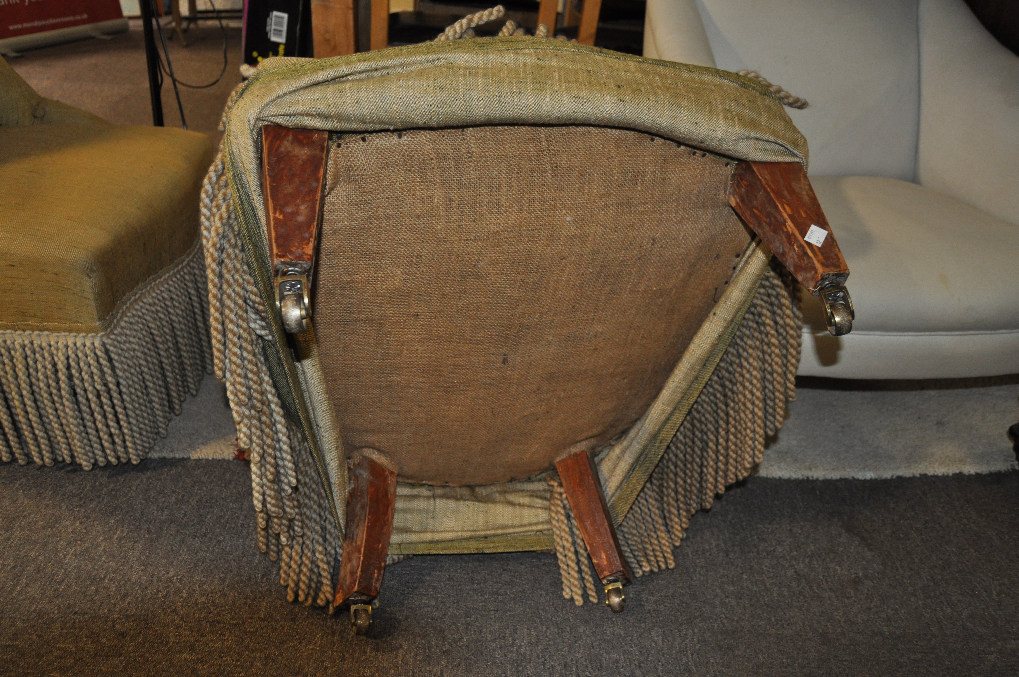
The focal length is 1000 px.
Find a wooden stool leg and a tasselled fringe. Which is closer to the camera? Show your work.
Wooden stool leg: pixel (366, 538), depth ≈ 112.7 cm
Tasselled fringe: pixel (263, 413), depth ≈ 100.6 cm
Depths: 100.6 < 112.7
Closer: tasselled fringe
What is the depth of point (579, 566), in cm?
127.7
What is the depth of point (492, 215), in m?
0.88
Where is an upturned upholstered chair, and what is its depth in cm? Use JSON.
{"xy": [503, 302], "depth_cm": 95.7}
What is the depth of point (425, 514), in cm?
123.0
